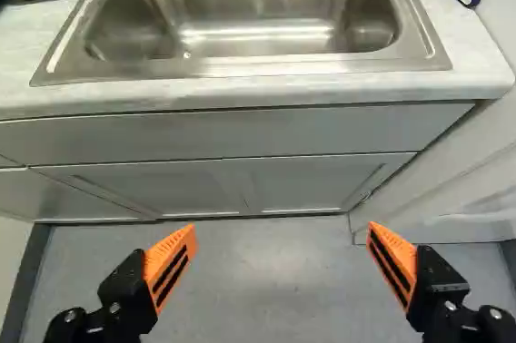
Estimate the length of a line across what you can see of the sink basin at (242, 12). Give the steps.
Real span ~ 61.1 cm
Endpoints: (68, 19), (419, 6)
Apparent span = sqrt((419 - 68)**2 + (19 - 6)**2) = 351 px
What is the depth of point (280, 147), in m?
0.46
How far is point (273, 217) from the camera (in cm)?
110.7
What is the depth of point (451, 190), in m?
0.45
